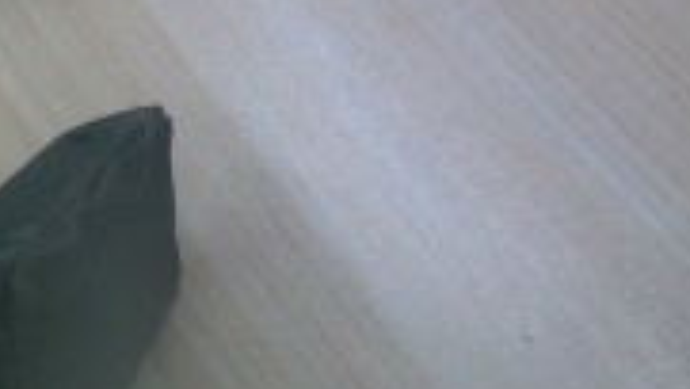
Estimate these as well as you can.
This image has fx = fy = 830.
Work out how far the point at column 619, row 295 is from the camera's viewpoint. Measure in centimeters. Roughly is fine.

10 cm.

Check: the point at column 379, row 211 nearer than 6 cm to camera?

No.

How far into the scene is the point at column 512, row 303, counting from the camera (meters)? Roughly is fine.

0.10 m.

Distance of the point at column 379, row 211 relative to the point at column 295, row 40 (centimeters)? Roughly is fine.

3 cm.

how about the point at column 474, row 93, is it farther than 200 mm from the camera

No.

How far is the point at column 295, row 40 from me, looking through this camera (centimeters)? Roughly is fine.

12 cm.

